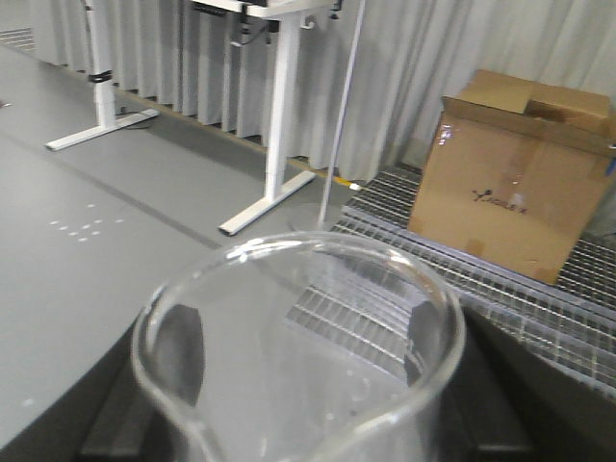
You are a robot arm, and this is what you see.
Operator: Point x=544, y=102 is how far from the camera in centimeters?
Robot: ~166 cm
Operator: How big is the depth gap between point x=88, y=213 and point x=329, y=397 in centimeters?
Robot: ~173 cm
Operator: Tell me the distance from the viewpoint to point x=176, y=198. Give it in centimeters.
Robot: ~201 cm
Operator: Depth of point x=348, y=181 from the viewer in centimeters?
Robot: ~230 cm
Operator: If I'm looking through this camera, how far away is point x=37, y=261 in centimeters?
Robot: ~159 cm
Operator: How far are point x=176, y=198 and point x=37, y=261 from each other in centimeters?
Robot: ~59 cm
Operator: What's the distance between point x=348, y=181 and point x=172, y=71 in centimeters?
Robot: ~117 cm
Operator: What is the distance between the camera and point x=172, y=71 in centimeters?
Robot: ~262 cm
